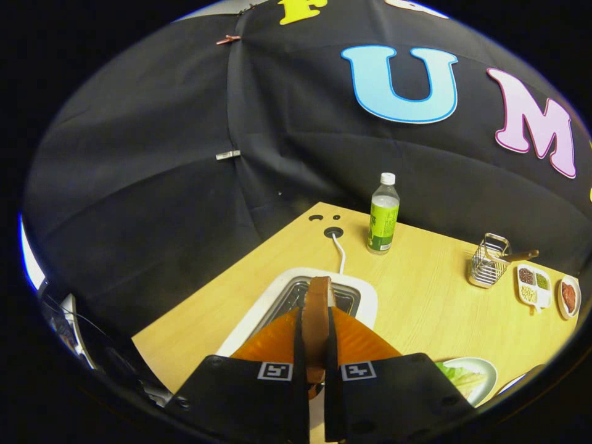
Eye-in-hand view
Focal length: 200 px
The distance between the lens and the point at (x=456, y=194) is 42.4 cm.
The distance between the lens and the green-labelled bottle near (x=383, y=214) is 39.6 cm.
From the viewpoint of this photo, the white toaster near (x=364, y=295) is 17.8 cm away.
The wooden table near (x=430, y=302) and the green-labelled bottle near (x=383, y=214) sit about 23.0 cm from each other.
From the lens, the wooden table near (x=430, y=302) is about 29.2 cm away.
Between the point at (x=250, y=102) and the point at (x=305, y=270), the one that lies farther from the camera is the point at (x=250, y=102).
